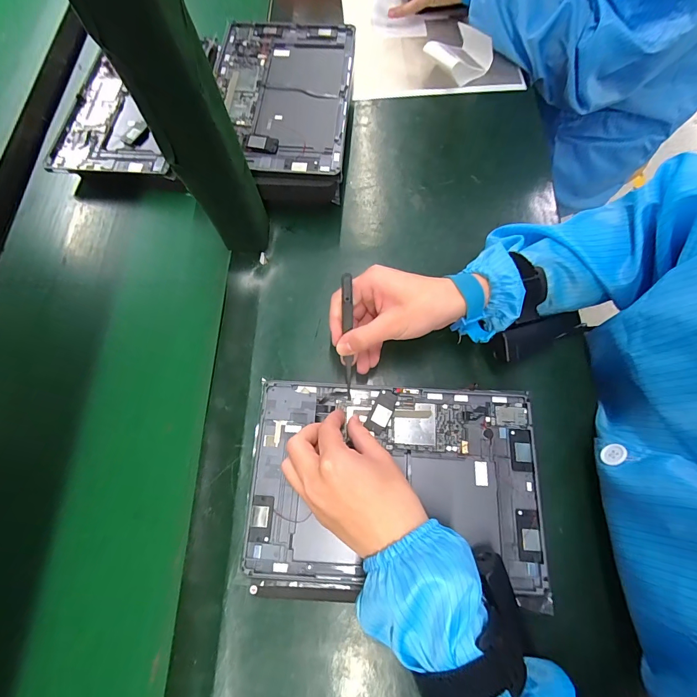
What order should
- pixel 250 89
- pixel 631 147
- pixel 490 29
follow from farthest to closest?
pixel 631 147 > pixel 490 29 > pixel 250 89

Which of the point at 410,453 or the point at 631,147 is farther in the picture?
the point at 631,147

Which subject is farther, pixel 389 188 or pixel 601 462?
pixel 389 188

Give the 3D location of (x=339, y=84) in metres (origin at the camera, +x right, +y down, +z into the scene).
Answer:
(-0.011, -0.317, 0.437)

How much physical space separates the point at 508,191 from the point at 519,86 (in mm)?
189

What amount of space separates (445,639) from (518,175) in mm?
503

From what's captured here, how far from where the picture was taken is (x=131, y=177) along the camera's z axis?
1.486 feet

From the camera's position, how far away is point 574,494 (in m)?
0.376

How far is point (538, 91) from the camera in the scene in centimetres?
52.8

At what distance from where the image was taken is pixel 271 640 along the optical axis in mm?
302

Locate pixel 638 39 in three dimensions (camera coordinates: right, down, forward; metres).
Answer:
(0.366, -0.389, 0.458)

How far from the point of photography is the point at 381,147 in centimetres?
47.4

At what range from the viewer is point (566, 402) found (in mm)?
376

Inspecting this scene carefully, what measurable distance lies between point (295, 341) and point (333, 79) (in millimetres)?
322

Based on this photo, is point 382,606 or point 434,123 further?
point 434,123

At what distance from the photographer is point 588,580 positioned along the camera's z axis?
345mm

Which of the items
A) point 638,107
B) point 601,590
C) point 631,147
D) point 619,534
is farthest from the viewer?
point 631,147

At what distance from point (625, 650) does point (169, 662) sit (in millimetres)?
388

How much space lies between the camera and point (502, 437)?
1.112 feet

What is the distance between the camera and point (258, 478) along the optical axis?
1.077 feet

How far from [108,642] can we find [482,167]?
2.133 feet

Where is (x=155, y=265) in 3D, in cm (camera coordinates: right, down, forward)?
(-23.9, -10.3, 45.0)

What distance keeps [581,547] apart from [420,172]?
454 mm
